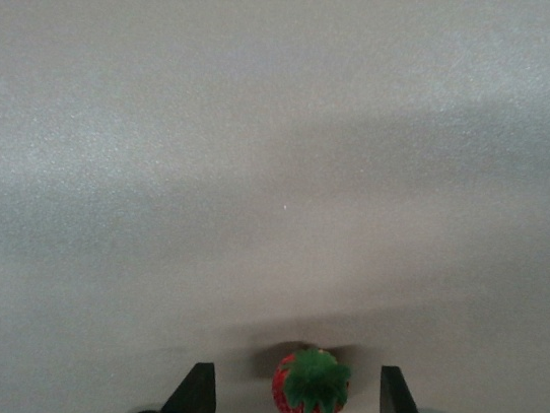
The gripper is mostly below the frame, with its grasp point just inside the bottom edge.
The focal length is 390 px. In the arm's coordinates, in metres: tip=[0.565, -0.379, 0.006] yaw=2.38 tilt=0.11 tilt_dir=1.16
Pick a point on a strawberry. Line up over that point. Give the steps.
Strawberry: at (312, 387)
Spot straight below the gripper: (297, 396)
Offset right in the image: about 0.006 m
Offset up in the image: about 0.010 m
Image right, in the arm's axes = (cos(yaw), sin(yaw)) = (cos(2.38), sin(2.38)) = (-0.724, 0.690)
Image up, in the arm's axes = (-sin(yaw), cos(yaw)) = (-0.690, -0.724)
Move = offset right * image right + offset up * image up = 0.006 * (-0.724, 0.690) + 0.010 * (-0.690, -0.724) = (-0.011, -0.003) m
New position = tip + move = (0.565, -0.379) + (-0.011, -0.003) = (0.554, -0.382) m
Distance to move = sqrt((-0.011)^2 + (-0.003)^2) = 0.011 m
Lined up before moving (within 0.02 m)? 0.011 < 0.02, so yes
